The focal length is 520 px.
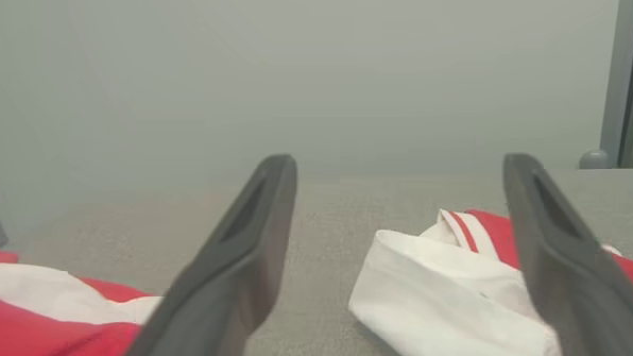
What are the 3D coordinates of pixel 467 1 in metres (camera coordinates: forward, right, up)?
(0.609, 0.185, 0.216)

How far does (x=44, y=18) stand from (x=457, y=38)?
21.24 inches

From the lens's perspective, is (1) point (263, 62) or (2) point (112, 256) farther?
(1) point (263, 62)

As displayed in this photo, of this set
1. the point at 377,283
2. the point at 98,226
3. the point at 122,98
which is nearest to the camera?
the point at 377,283

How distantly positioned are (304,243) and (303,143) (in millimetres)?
390

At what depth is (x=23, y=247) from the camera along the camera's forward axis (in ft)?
1.474

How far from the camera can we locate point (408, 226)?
377 millimetres

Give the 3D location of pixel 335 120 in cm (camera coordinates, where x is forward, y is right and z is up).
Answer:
(73.0, 2.5, 7.9)

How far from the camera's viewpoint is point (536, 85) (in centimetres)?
65.1

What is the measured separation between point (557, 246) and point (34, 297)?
0.977ft

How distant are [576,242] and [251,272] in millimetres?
49

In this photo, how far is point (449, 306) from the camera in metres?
0.254

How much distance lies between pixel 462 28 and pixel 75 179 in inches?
24.09

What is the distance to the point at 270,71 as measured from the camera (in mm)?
707

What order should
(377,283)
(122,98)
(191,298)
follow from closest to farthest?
(191,298), (377,283), (122,98)

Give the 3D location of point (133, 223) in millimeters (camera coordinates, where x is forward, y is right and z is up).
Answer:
(449, -141, -34)

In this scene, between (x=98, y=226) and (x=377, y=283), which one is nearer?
(x=377, y=283)

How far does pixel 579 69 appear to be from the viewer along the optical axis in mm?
629

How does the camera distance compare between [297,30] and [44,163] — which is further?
[44,163]

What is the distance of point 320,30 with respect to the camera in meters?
0.664

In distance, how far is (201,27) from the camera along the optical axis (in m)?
0.690

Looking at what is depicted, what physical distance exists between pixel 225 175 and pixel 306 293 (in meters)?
0.500

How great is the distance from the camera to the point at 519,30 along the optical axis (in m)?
0.616
